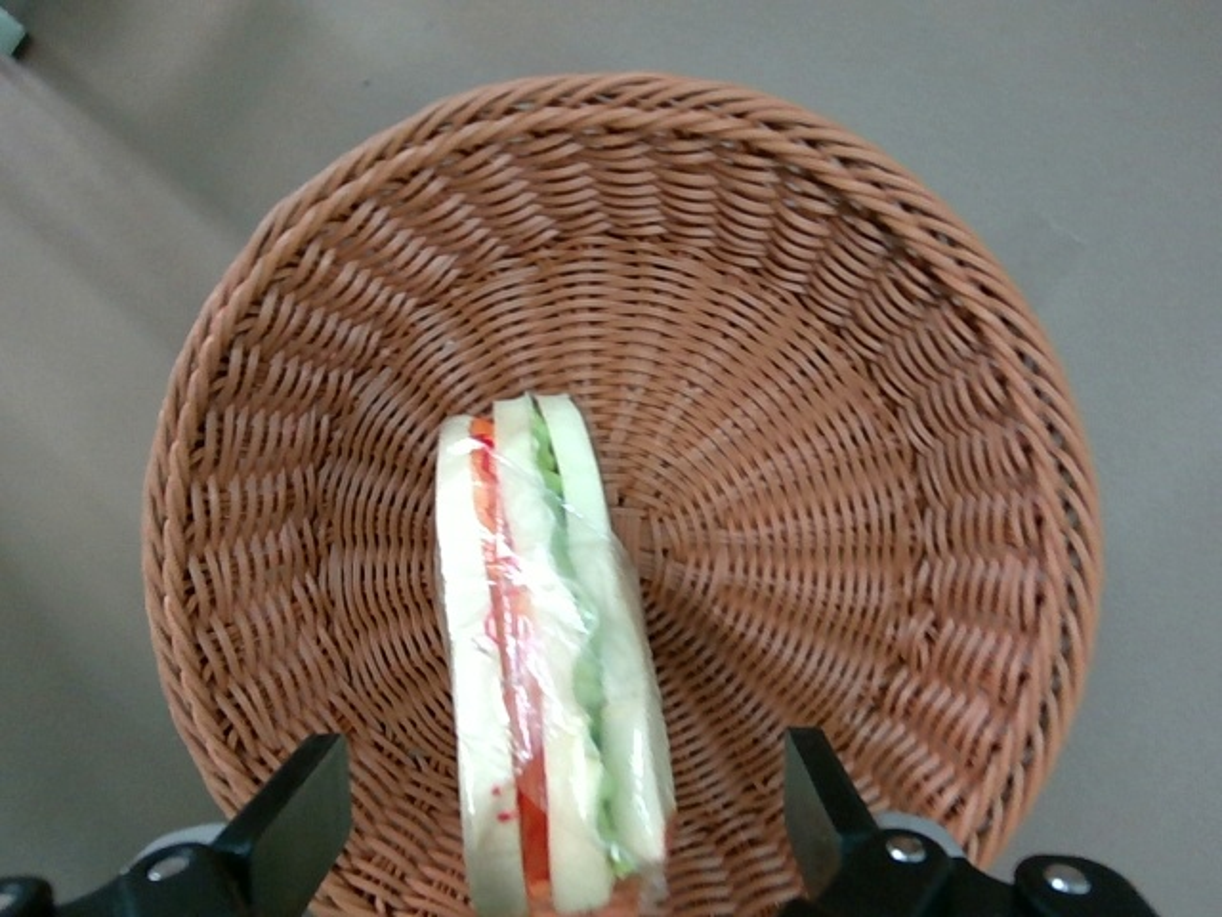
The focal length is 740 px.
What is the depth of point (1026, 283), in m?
0.26
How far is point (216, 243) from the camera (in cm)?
28.5
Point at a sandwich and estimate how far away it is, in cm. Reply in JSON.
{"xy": [543, 669], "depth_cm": 18.6}
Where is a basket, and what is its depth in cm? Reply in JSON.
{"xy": [862, 442], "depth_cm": 25.8}
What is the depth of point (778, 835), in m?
0.26
